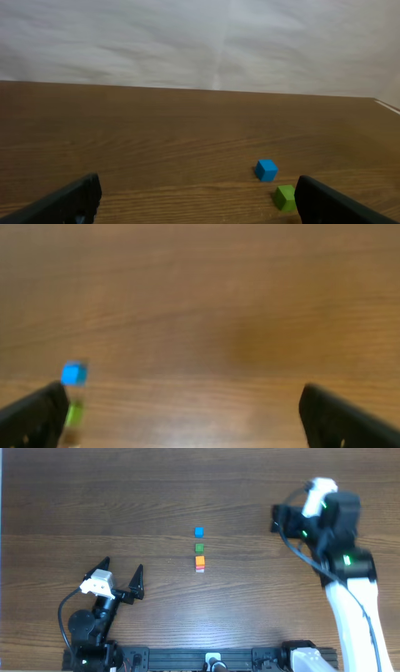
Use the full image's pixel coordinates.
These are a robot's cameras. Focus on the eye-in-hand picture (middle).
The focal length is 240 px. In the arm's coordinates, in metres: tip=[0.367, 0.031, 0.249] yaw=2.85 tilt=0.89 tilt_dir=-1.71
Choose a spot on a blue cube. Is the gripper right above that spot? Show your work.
Blue cube: at (73, 372)
Where the gripper would land: (216, 411)
Error right in the picture ~ -0.218 m
Error up in the picture ~ 0.051 m
Picture right, in the arm's axes = (cos(yaw), sin(yaw)) = (cos(2.85), sin(2.85)) = (-0.958, 0.287)
Picture up, in the arm's axes = (-sin(yaw), cos(yaw)) = (-0.287, -0.958)
Move = error right * picture right + error up * picture up = -0.218 * (-0.958, 0.287) + 0.051 * (-0.287, -0.958) = (0.194, -0.111) m
New position = tip + move = (0.367, 0.031) + (0.194, -0.111) = (0.561, -0.080) m
Distance to move = sqrt(0.194**2 + (-0.111)**2) = 0.224 m
Lined up (within 0.02 m)? 0.224 >= 0.02, so no
